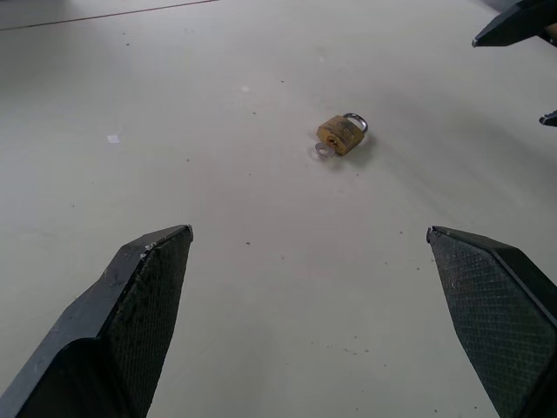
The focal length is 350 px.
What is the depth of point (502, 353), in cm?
6.7
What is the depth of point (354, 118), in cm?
24.8
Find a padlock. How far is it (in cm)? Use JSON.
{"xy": [342, 133], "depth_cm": 22.0}
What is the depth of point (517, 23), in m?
0.218
